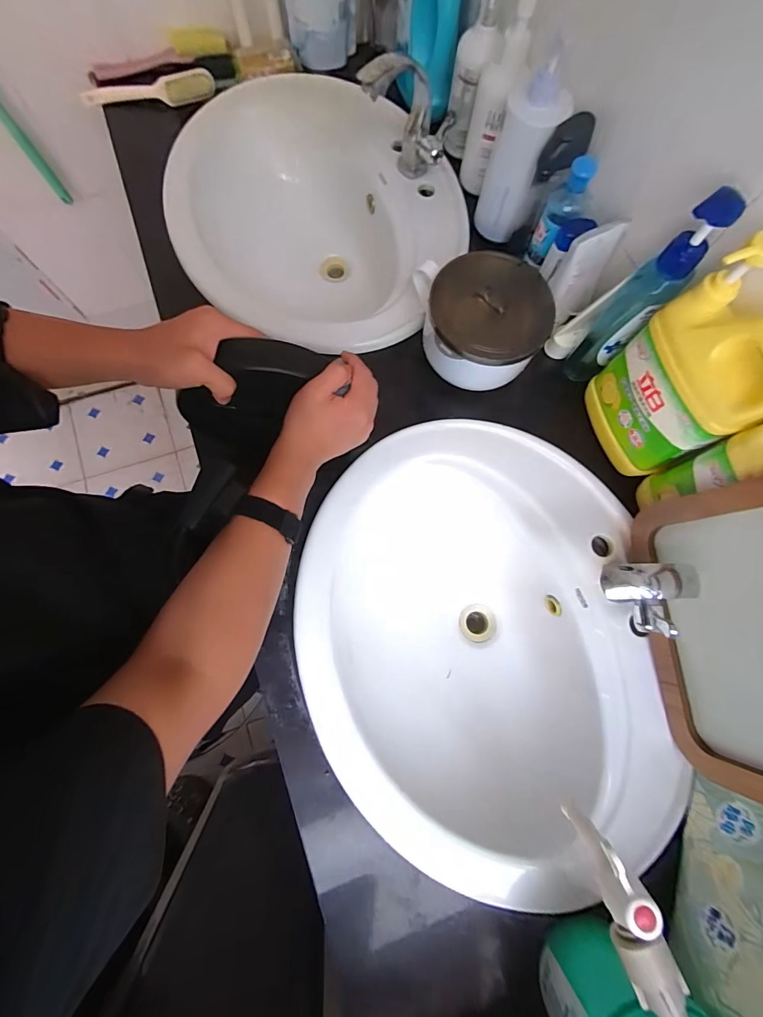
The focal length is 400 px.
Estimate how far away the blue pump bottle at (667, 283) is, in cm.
46.0
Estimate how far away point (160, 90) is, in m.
0.659
